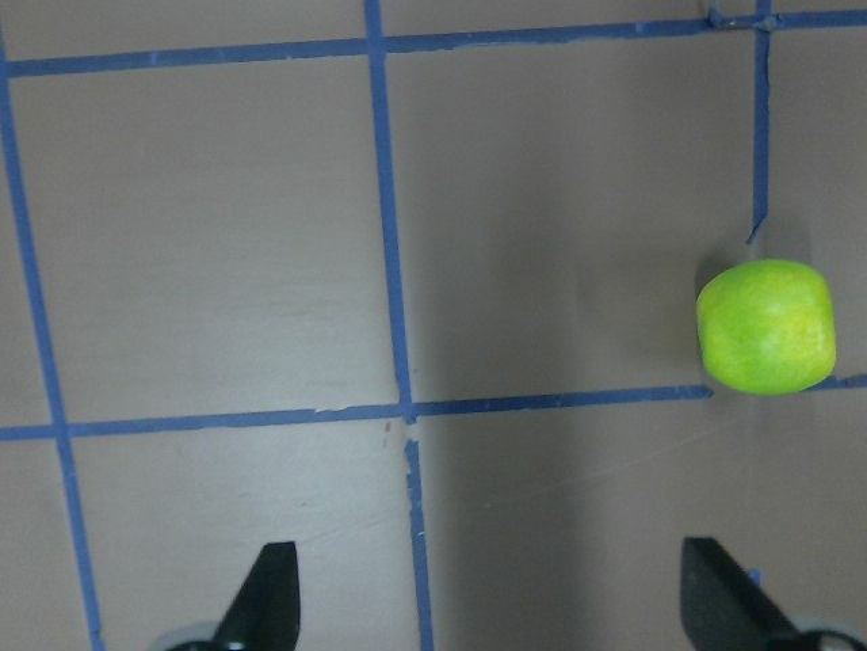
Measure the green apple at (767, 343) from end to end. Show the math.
Actual size ≈ 7.8 cm
Edge pixels: (761, 261), (771, 393)
Size in pixels = √((771 - 761)² + (393 - 261)²) = 132 px
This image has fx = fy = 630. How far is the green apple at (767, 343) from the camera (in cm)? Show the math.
Distance from the camera = focal length · actual size / size in pixels = 630 · 7.8 / 132 = 37.2 cm
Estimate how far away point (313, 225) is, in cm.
41.2
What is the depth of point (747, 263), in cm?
38.4
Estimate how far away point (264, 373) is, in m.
0.427
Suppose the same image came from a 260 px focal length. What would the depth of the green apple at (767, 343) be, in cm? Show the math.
Distance from the camera = focal length · actual size / size in pixels = 260 · 7.8 / 132 = 15.4 cm
